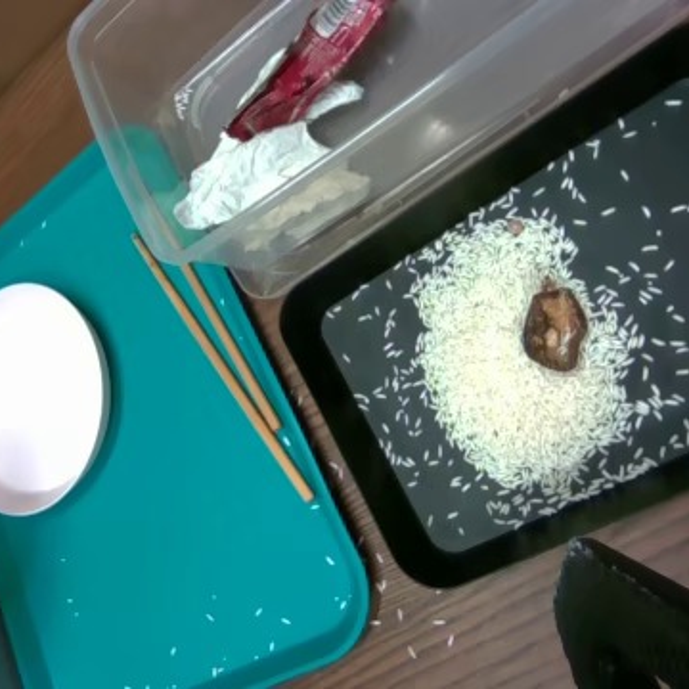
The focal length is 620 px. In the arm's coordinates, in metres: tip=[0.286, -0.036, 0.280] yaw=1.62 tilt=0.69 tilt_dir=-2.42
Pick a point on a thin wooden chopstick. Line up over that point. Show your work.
Thin wooden chopstick: at (303, 487)
Where the gripper would land: (488, 447)
Offset right in the picture ≈ -0.112 m
Offset up in the picture ≈ -0.029 m
Picture right, in the arm's axes = (cos(yaw), sin(yaw)) = (cos(1.62), sin(1.62)) = (-0.049, 0.999)
Picture up, in the arm's axes = (-sin(yaw), cos(yaw)) = (-0.999, -0.049)
Move = offset right × picture right + offset up × picture up = -0.112 × (-0.049, 0.999) + (-0.029) × (-0.999, -0.049) = (0.034, -0.110) m
Goal = tip + move = (0.286, -0.036) + (0.034, -0.110) = (0.320, -0.146) m
Length of the move = √(0.034² + (-0.110)²) = 0.115 m
Lined up before the move (within 0.02 m)? 0.115 ≥ 0.02, so no
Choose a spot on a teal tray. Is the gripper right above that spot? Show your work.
Teal tray: at (182, 582)
Where the gripper would land: (488, 447)
Offset right in the picture ≈ -0.204 m
Offset up in the picture ≈ -0.102 m
Picture right, in the arm's axes = (cos(yaw), sin(yaw)) = (cos(1.62), sin(1.62)) = (-0.049, 0.999)
Picture up, in the arm's axes = (-sin(yaw), cos(yaw)) = (-0.999, -0.049)
Move = offset right × picture right + offset up × picture up = -0.204 × (-0.049, 0.999) + (-0.102) × (-0.999, -0.049) = (0.112, -0.199) m
Goal = tip + move = (0.286, -0.036) + (0.112, -0.199) = (0.398, -0.235) m
Length of the move = √(0.112² + (-0.199)²) = 0.228 m
Lined up (within 0.02 m)? 0.228 ≥ 0.02, so no
